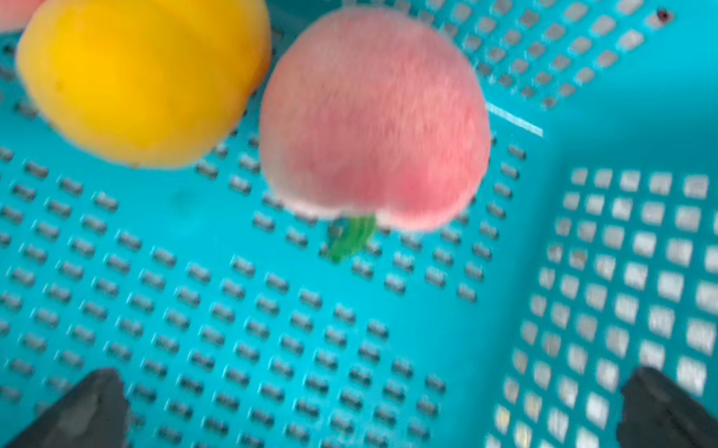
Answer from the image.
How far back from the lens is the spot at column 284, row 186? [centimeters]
17.2 cm
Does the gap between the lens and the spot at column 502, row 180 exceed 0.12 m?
yep
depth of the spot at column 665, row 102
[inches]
6.9 in
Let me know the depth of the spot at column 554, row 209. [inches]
9.0 in
